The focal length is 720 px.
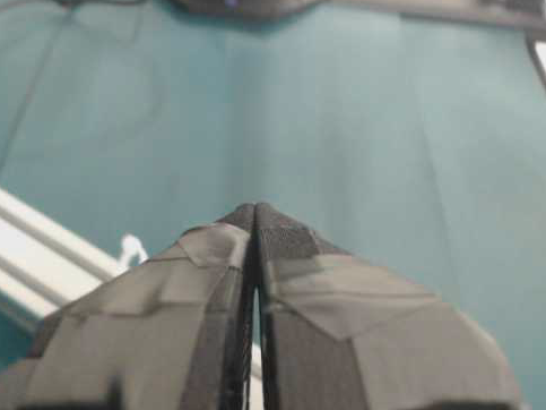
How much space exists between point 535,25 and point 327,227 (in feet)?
1.295

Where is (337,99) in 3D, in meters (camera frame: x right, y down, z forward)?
(0.057, -0.094, 0.639)

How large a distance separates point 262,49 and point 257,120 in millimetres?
106

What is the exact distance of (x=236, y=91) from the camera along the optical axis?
629 millimetres

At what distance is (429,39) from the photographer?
0.729 metres

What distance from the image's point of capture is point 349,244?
521 millimetres

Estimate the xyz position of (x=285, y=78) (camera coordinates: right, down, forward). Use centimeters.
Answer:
(1.1, -11.4, 65.0)

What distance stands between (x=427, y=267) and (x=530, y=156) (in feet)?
0.570

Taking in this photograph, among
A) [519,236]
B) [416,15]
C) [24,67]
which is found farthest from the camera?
[416,15]

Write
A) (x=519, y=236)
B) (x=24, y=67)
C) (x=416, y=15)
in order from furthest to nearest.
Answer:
(x=416, y=15), (x=24, y=67), (x=519, y=236)

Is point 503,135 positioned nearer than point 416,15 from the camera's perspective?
Yes

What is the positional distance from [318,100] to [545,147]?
0.665 feet

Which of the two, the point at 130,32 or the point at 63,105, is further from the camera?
the point at 130,32

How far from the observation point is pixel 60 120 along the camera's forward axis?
0.571m

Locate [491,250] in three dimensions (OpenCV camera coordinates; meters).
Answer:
(0.161, 0.034, 0.534)

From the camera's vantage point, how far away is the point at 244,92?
0.629 metres

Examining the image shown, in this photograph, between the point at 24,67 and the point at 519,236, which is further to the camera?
the point at 24,67

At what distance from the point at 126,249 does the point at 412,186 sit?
0.848ft

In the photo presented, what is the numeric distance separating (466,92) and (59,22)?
386 millimetres

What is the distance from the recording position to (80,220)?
1.652ft

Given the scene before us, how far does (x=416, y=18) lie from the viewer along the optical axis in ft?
2.474

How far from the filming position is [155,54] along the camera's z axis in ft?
2.130

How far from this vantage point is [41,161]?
53.8cm
